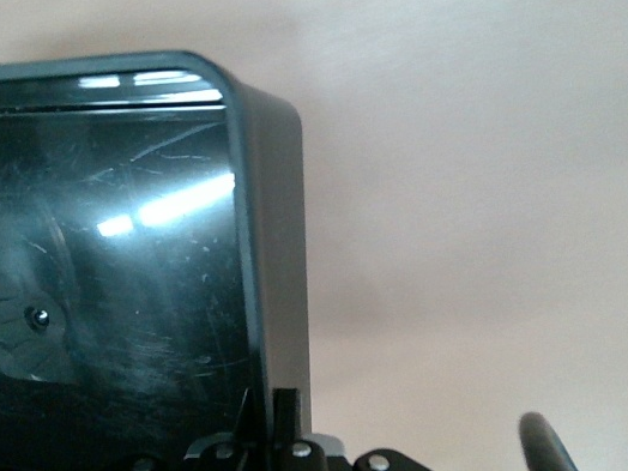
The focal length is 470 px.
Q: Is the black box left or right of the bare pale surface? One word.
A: Left
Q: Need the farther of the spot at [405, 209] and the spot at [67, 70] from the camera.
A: the spot at [405, 209]
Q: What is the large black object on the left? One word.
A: Box
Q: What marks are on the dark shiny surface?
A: It has fine scratches and scuffs, along with small pale specks.
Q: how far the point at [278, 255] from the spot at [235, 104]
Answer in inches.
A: roughly 2.1 in
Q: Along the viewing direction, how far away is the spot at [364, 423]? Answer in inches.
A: roughly 17.5 in
